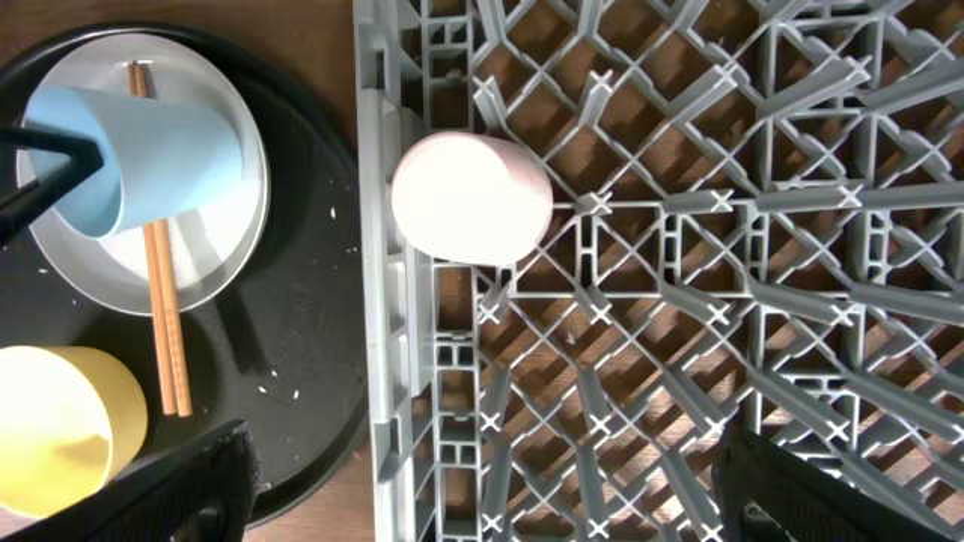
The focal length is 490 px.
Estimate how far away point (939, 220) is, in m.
0.274
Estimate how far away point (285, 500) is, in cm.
34.4
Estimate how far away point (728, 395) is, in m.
0.309
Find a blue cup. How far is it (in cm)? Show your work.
Pixel: (155, 154)
Endpoints: (119, 93), (160, 219)
Span in pixels = sqrt((160 - 119)^2 + (219 - 93)^2) = 133 px
Real span: about 6.9 cm
Depth = focal length * real span / span in pixels = 490 * 6.9 / 133 = 25.4 cm
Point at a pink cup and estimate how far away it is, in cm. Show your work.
Pixel: (472, 196)
Endpoints: (459, 262), (484, 135)
Span in pixels = sqrt((484 - 459)^2 + (262 - 135)^2) = 129 px
Real span: about 5.8 cm
Depth = focal length * real span / span in pixels = 490 * 5.8 / 129 = 22.0 cm
